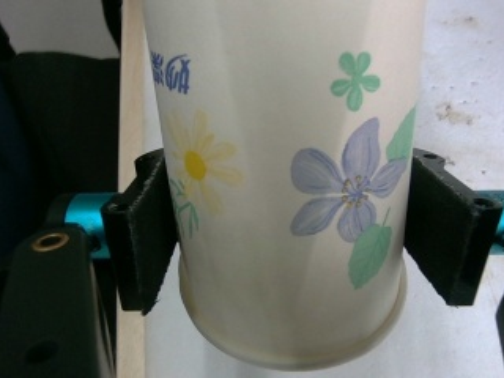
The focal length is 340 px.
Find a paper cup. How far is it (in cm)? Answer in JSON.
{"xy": [287, 76], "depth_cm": 5.9}
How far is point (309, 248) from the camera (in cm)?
7.2
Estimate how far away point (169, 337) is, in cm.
15.0
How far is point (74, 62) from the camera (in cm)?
32.2
